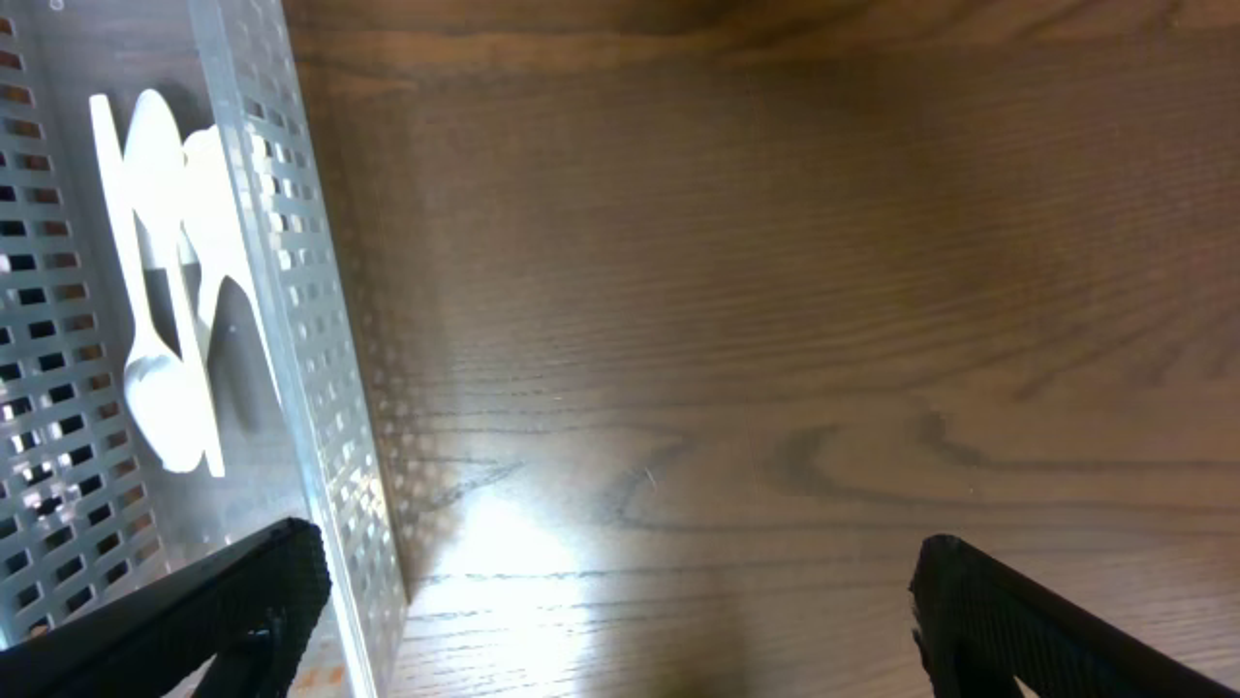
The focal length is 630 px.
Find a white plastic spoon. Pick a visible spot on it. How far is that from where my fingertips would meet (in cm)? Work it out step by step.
Where the fingertips would meet: pixel (612, 577), depth: about 9.5 cm
White plastic spoon: pixel (157, 377), depth: about 27.8 cm
Ahead = object depth - fingertip depth = 27.8 - 9.5 = 18.3 cm
Right of the fingertips: about -20.4 cm
Down from the fingertips: about -2.1 cm
Total distance = sqrt(ahead^2 + right^2 + down^2) = sqrt(18.3^2 + (-20.4)^2 + (-2.1)^2) = 27.5 cm
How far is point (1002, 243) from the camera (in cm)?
31.4
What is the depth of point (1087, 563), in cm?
35.0
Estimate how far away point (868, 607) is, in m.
0.344
